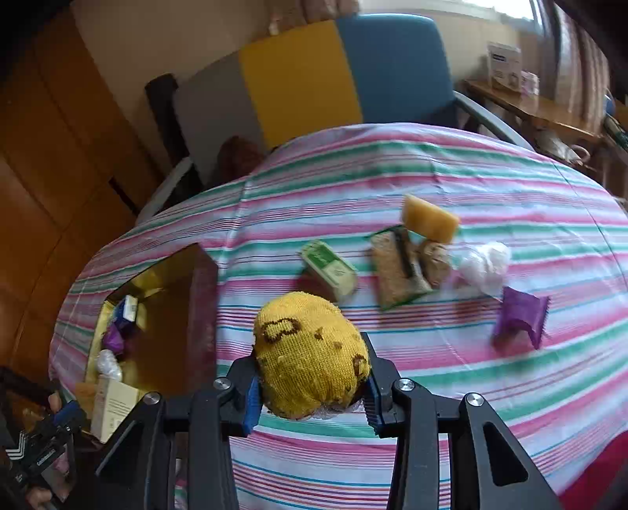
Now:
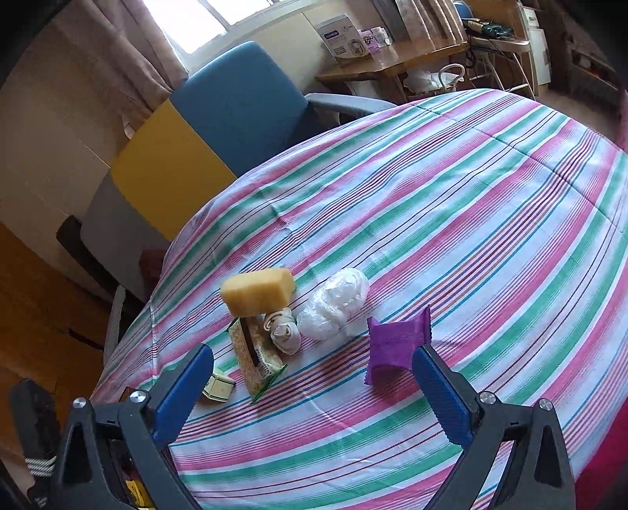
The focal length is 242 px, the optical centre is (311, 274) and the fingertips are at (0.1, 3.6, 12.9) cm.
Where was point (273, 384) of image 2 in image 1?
[411, 303]
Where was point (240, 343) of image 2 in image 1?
[389, 253]
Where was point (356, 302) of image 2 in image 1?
[501, 270]
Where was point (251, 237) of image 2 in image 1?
[404, 175]
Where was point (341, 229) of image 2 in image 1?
[488, 215]
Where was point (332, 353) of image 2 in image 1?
[467, 299]
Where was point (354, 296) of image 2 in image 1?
[502, 265]
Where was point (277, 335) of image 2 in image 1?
[441, 261]
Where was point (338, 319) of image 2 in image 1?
[489, 274]
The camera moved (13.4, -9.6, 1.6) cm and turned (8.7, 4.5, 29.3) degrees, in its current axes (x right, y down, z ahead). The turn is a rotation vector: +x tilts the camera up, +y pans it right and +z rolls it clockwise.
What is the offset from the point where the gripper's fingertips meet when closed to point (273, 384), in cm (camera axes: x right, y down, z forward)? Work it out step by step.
Match in image 1: (411, 303)
Lens distortion: too large to triangulate
Depth by eye ≈ 23.1 cm
Right of the camera ≈ -4.0 cm
Down from the camera ≈ 11.5 cm
From the fingertips = (right, down, depth) - fingertips = (-4.0, 11.5, 23.1) - (0.1, 3.6, 12.9) = (-4.1, 7.9, 10.2) cm
Between the fingers? no
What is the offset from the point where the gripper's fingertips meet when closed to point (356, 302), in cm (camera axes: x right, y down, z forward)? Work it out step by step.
Match in image 1: (501, 270)
Lens distortion: too large to triangulate
Depth by eye ≈ 21.5 cm
Right of the camera = (x - centre x) * depth / focal length = (356 - 311) * 21.5 / 242 = 4.0 cm
Down from the camera = (y - centre y) * depth / focal length = (302 - 274) * 21.5 / 242 = 2.5 cm
From the fingertips = (right, down, depth) - fingertips = (4.0, 2.5, 21.5) - (0.1, 3.6, 12.9) = (3.9, -1.1, 8.6) cm
Between the fingers? no
